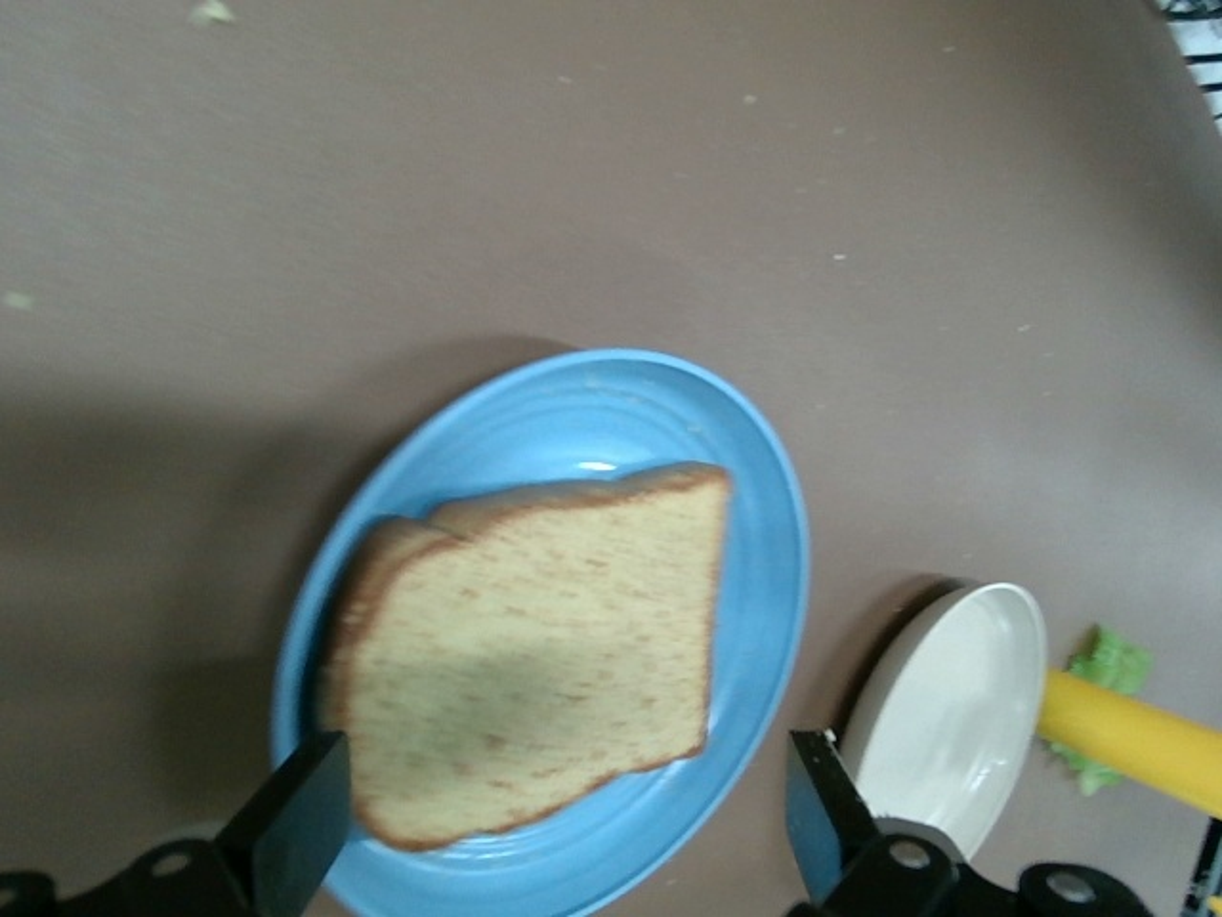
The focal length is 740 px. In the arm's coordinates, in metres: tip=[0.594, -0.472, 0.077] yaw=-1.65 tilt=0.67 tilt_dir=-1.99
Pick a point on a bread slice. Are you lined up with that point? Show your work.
Bread slice: at (520, 658)
Where the gripper would land if lowered vertically: (449, 636)
Offset right in the image ≈ 0.023 m
Offset up in the image ≈ -0.016 m
Image right, in the arm's axes = (cos(yaw), sin(yaw)) = (cos(-1.65), sin(-1.65)) = (-0.079, -0.997)
Image up, in the arm's axes = (-sin(yaw), cos(yaw)) = (0.997, -0.079)
Move = offset right × image right + offset up × image up = 0.023 × (-0.079, -0.997) + (-0.016) × (0.997, -0.079) = (-0.018, -0.022) m
Target = tip + move = (0.594, -0.472) + (-0.018, -0.022) = (0.576, -0.494) m
Length of the move = √((-0.018)² + (-0.022)²) = 0.028 m
Lined up (within 0.02 m)? 0.028 ≥ 0.02, so no
